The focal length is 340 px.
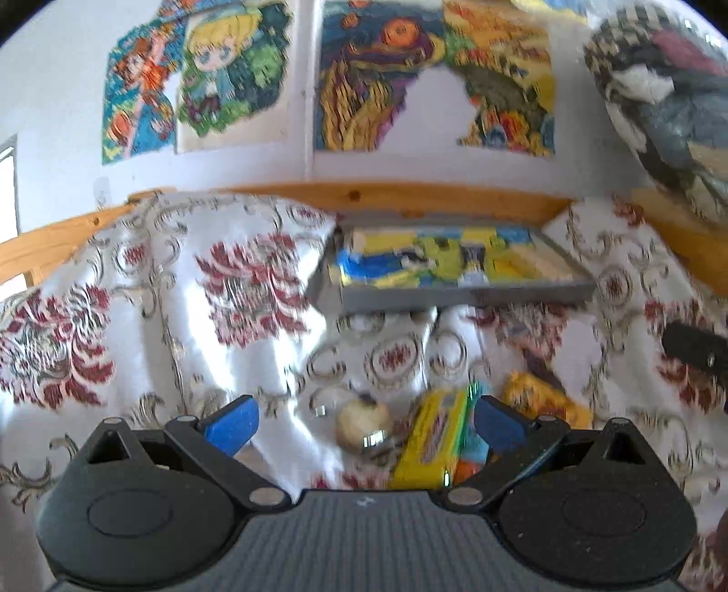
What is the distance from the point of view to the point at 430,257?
53.1 centimetres

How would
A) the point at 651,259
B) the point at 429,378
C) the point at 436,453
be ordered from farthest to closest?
the point at 651,259
the point at 429,378
the point at 436,453

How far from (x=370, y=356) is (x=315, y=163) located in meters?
0.45

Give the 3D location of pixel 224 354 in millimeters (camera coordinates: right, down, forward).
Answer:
(-141, 37, 310)

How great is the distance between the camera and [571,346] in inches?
13.78

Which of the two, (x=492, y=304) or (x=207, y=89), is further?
(x=207, y=89)

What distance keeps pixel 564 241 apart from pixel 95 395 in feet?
2.22

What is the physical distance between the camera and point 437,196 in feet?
1.94

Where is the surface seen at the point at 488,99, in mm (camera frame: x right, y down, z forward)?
(255, -454, 570)

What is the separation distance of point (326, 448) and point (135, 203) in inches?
23.39

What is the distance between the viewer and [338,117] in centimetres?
58.6

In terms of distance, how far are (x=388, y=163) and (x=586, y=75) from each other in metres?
0.56

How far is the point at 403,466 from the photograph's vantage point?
0.25 metres

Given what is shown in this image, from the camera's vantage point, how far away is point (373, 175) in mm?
637

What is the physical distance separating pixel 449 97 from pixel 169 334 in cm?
65.4

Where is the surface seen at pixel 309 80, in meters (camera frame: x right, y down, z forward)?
(-0.117, -0.473, 0.551)

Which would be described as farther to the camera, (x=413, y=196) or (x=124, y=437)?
(x=413, y=196)

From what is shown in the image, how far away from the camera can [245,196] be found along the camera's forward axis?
0.48 meters

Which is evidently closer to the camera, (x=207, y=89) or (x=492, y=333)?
(x=492, y=333)

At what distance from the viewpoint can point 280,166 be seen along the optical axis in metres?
0.62

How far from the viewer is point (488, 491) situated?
60 millimetres

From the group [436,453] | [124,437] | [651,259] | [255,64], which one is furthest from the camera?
[255,64]

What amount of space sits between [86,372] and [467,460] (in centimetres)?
34.2
